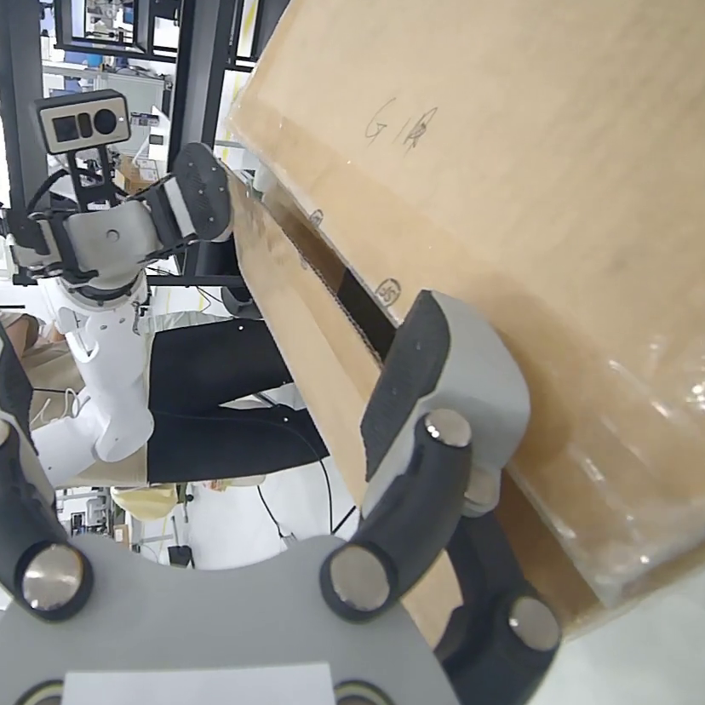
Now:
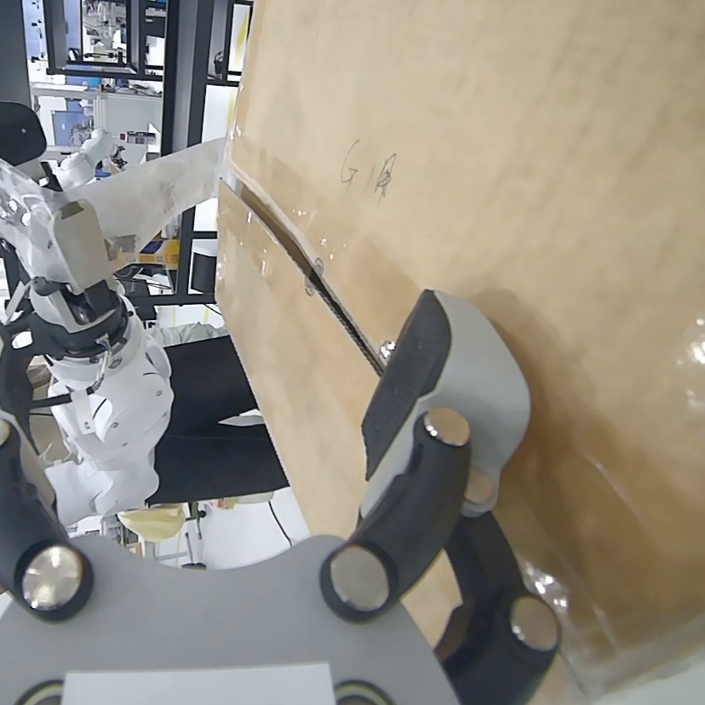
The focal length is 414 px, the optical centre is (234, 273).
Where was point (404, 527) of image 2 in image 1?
on the gripper
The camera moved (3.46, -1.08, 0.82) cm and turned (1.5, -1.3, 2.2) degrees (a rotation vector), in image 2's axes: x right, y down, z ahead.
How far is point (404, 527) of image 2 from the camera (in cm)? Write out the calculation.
In image 1: it moves with the camera, so can't triangulate
Depth ~ 6.3 cm
